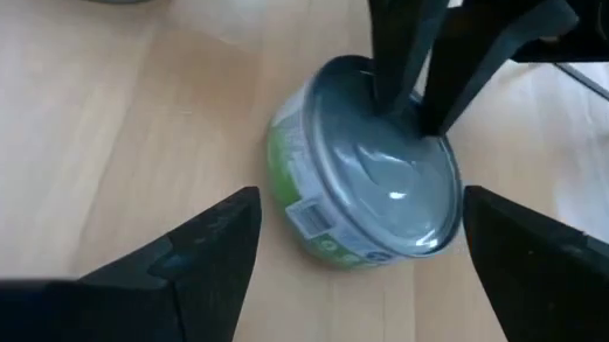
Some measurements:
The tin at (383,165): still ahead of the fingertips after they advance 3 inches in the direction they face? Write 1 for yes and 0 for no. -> 0
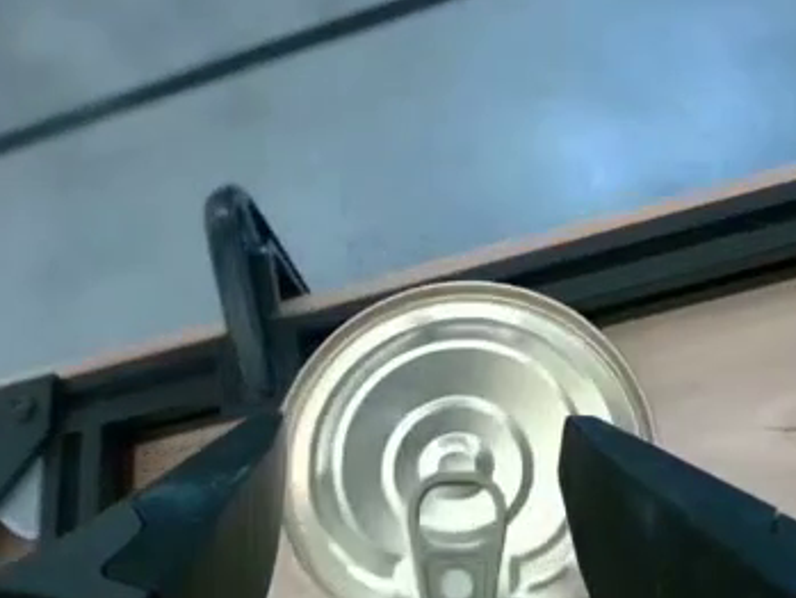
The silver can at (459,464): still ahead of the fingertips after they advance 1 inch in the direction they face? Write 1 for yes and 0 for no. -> 1
